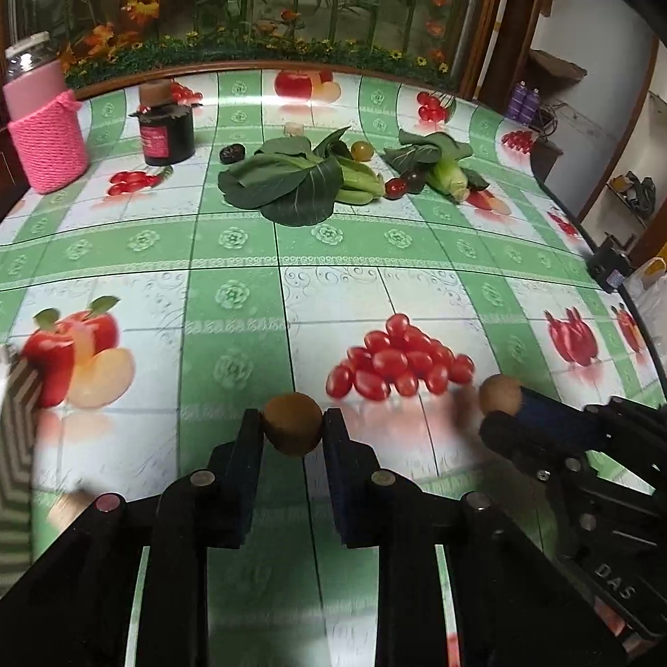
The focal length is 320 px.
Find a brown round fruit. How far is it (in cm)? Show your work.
Location: (291, 417)
Edge pixels: (288, 455), (294, 392)
Span in pixels = √((294 − 288)² + (455 − 392)²) = 63 px
Real span ≈ 2.4 cm
Depth = focal length × real span / span in pixels = 320 × 2.4 / 63 = 12.2 cm
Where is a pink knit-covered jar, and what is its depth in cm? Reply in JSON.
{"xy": [57, 135], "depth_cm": 19.9}
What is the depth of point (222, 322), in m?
0.174
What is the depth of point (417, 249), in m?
0.226
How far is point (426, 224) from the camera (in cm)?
24.8
